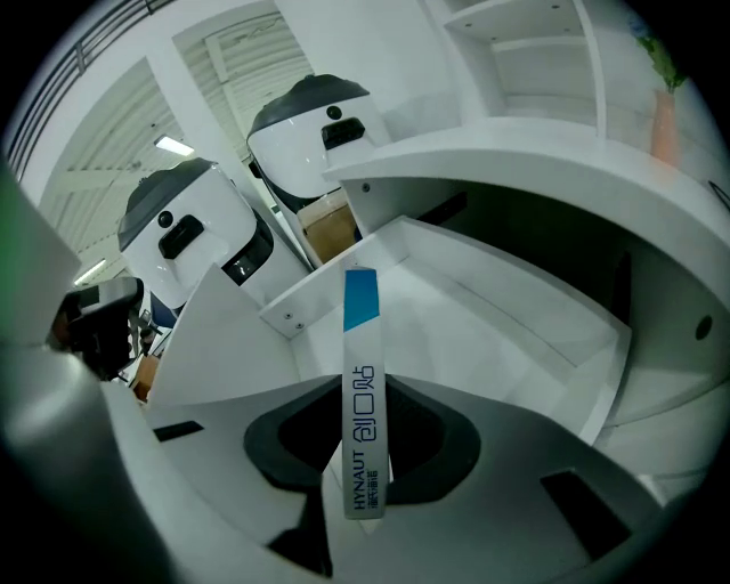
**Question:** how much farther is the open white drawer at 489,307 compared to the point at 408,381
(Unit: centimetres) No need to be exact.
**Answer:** by 11cm

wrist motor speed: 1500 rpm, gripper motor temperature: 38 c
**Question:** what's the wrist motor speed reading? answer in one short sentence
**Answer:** the wrist motor speed is 1500 rpm.

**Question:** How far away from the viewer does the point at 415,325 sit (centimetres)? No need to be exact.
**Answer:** Approximately 23cm.

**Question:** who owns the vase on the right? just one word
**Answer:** unknown

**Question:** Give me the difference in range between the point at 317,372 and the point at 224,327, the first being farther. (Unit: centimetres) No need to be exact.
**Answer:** The point at 317,372 is farther by 8cm.

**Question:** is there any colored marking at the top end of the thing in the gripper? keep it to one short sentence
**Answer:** yes, its top end has a blue block with a slanted lower edge.

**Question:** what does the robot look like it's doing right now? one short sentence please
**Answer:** it seems to be holding a slim packet over an open drawer, maybe to put it in or after taking it out.

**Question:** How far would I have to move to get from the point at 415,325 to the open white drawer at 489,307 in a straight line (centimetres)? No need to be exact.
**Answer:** Best guess: 10cm.

